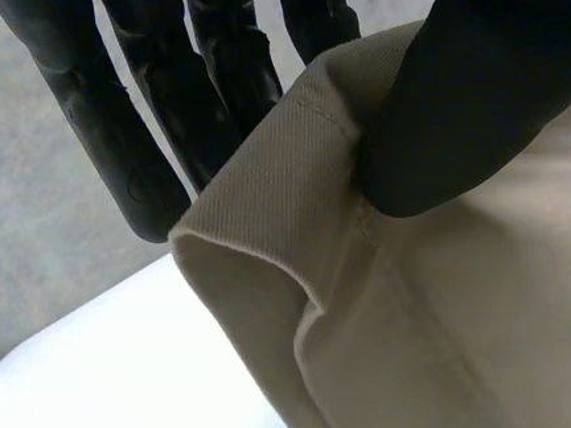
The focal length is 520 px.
Quick one: depth of the spot at x=79, y=263? Tell me briefly.
Answer:
About 66.7 cm.
Tell me the distance from the viewpoint to the spot at x=68, y=205. Tell me briefly.
Answer:
I'd say 64.4 cm.
What's the distance from my viewpoint to the spot at x=138, y=295? Tell me briefly.
Answer:
63.1 cm.
Is it the spot at x=189, y=326 or the spot at x=7, y=95 that's closer to the camera? Tell me briefly.
Answer:
The spot at x=189, y=326 is nearer.
Please give distance of the spot at x=38, y=139 from the spot at x=68, y=205. Tell me briefly.
Answer:
8.5 cm
